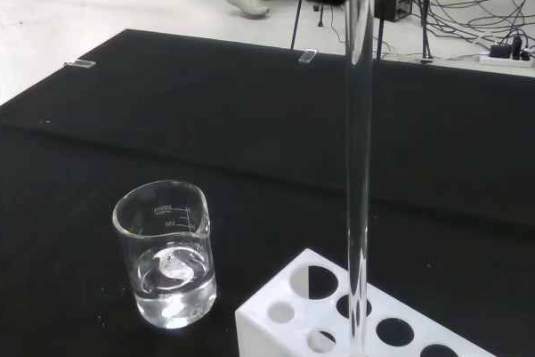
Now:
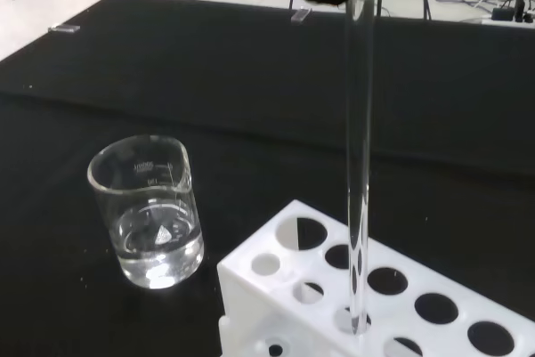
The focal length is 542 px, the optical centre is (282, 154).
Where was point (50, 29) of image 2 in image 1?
[66, 64]
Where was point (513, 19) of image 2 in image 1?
[510, 56]
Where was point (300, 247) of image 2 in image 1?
[311, 296]
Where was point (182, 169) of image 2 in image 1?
[200, 214]
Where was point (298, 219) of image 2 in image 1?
[310, 267]
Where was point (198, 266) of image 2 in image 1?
[211, 307]
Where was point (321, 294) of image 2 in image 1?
[334, 343]
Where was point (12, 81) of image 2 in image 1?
[30, 116]
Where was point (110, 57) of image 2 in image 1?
[125, 94]
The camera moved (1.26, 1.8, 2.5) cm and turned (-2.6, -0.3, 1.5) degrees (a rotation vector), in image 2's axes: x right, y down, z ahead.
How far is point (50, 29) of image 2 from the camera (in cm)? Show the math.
Same point in image 1: (66, 64)
Lens distortion: small
With the camera's turn undone = (66, 64) rotated by (2.6, 0.3, -1.5) degrees = (65, 44)
Disparity in x = 65 − 50 = 15 px
Pixels from centre = 65 − 282 = -217 px
Depth = (focal length × move right − pixels from centre × move ahead) ÷ disparity = (542 × 1.26 − (-217) × 2.5) ÷ 15 = (682.92 − (-542.5)) ÷ 15 = 1225.42 ÷ 15 = 81.7 cm
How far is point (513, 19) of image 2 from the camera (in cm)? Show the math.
Same point in image 1: (510, 56)
Lens distortion: small
With the camera's turn undone = (510, 56) rotated by (2.6, 0.3, -1.5) degrees = (513, 24)
Disparity in y = 24 − 19 = 5 px, too small to triangulate
Estimated depth ≈ 253.3 cm
